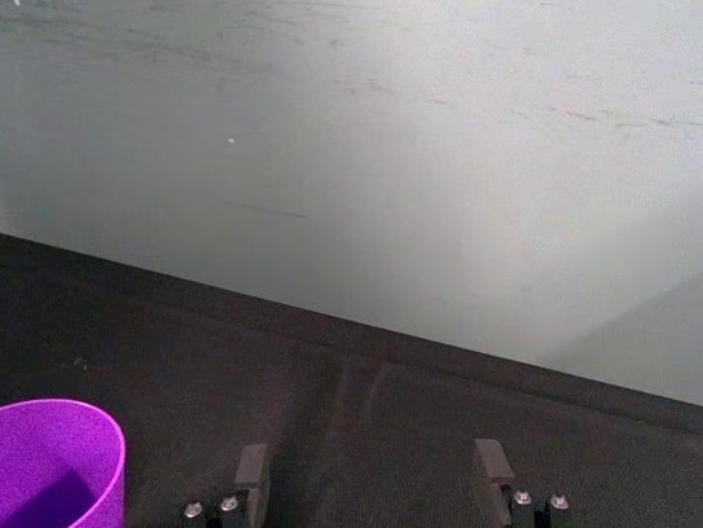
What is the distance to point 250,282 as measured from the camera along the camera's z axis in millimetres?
771

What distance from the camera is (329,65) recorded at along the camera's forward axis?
0.61 meters

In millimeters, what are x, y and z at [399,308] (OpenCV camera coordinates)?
(67, 63, 724)

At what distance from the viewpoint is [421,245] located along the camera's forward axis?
674mm

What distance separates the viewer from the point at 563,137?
57.6 cm

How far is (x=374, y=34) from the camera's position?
0.58m

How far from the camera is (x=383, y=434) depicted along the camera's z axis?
0.972 feet

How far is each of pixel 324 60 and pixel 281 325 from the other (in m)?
0.37

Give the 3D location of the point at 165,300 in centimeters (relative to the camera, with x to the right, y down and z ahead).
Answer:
(-14.4, 2.8, 38.7)

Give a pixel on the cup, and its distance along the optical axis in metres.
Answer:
[20, 485], 0.189 metres

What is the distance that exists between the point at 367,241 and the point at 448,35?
27.0 centimetres

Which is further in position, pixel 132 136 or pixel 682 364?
pixel 132 136

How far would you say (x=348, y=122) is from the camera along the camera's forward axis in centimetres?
63.1

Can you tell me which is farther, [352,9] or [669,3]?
[352,9]

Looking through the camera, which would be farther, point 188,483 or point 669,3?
point 669,3

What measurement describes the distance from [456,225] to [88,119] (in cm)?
54.2

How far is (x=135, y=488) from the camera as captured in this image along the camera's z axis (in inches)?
9.83

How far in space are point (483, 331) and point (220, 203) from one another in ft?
1.35
